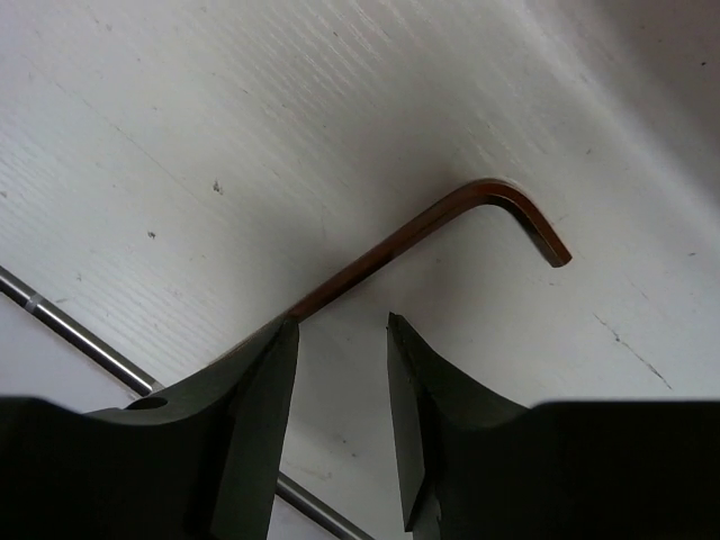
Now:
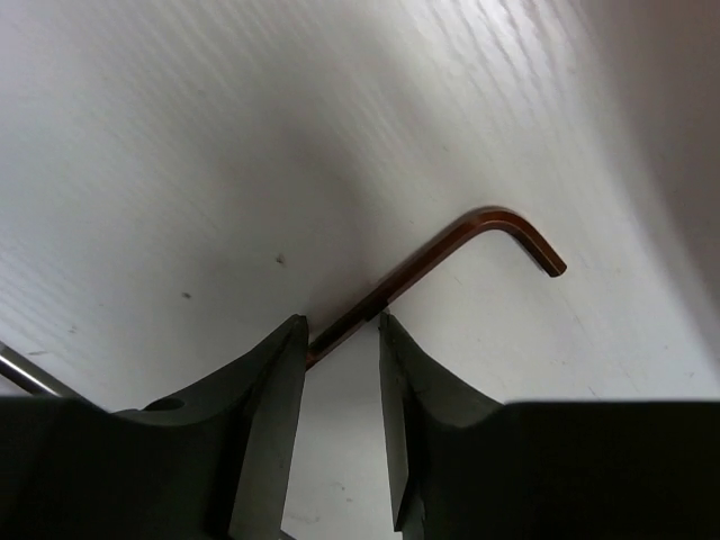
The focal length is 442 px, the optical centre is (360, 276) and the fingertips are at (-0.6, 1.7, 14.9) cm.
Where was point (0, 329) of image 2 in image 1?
[33, 279]
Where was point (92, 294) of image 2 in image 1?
[83, 241]
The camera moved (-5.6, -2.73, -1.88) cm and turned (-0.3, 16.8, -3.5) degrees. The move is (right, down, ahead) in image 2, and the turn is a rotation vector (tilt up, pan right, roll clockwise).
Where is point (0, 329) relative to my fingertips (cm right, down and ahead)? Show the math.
Same point in image 1: (33, 279)
Lens distortion: small
Without the rotation = (33, 279) rotated by (0.3, -16.8, 3.5) degrees = (-232, 246)
Shift in x = -232 - 0 = -232 px
Pixels from centre = -232 - 360 = -592 px
Depth = (focal length · move right - pixels from centre · move ahead) / shift = (442 · (-5.6) - (-592) · (-1.88)) / (-232) = (-2475.2 - 1112.96) / (-232) = -3588.16 / (-232) = 15.5 cm
Right of the camera ≈ -12.8 cm
Down from the camera ≈ 1.9 cm
From the fingertips = (right, down, depth) - fingertips = (-12.8, 1.9, 15.5) - (-0.6, 1.7, 14.9) = (-12.2, 0.2, 0.6) cm
Between the fingers? no
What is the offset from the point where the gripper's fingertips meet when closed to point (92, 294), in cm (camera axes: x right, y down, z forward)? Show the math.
Same point in image 1: (83, 241)
Lens distortion: small
Without the rotation = (83, 241) rotated by (0.3, -16.8, 3.5) degrees = (-142, 202)
Shift in x = -142 - 92 = -234 px
Pixels from centre = -142 - 360 = -502 px
Depth = (focal length · move right - pixels from centre · move ahead) / shift = (442 · (-5.6) - (-502) · (-1.88)) / (-234) = (-2475.2 - 943.76) / (-234) = -3418.96 / (-234) = 14.6 cm
Right of the camera = (x - centre x) · depth / focal length = (92 - 360) · 14.6 / 442 = -8.9 cm
Down from the camera = (y - centre y) · depth / focal length = (294 - 276) · 14.6 / 442 = 0.6 cm
From the fingertips = (right, down, depth) - fingertips = (-8.9, 0.6, 14.6) - (-0.6, 1.7, 14.9) = (-8.3, -1.1, -0.3) cm
Between the fingers? no
